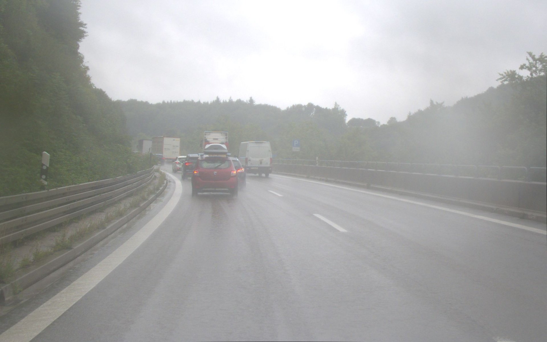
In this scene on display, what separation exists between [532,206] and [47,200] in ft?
46.9

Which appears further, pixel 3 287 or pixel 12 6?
pixel 12 6

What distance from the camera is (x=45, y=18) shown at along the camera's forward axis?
48434 mm

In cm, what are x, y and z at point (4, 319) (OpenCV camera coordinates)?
(-289, 164, 1056)

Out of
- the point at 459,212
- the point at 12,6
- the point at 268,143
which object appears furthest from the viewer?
the point at 268,143

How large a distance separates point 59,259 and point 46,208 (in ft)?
9.32

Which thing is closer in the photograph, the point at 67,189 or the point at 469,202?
the point at 67,189

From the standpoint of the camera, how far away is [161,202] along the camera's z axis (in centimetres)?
3163

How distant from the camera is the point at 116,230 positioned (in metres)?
18.7

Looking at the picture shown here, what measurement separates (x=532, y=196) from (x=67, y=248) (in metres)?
15.3

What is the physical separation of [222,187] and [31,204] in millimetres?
20269

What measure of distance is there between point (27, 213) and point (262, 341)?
9201 millimetres

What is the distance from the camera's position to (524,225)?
21.9 metres

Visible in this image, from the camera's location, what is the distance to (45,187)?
1784 centimetres

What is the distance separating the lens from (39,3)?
53595 mm

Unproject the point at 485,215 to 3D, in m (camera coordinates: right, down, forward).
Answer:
(5.56, 1.24, 25.35)

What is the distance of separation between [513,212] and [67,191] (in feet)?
43.7

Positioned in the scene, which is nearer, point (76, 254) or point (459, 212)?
point (76, 254)

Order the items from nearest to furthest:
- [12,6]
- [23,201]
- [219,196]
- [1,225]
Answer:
[1,225] → [23,201] → [219,196] → [12,6]

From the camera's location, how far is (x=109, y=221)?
1906 centimetres

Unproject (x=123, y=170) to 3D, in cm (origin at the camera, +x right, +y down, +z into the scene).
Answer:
(-455, 9, 2999)

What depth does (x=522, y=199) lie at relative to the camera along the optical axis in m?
26.6

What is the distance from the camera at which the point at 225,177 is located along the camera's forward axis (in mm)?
35067
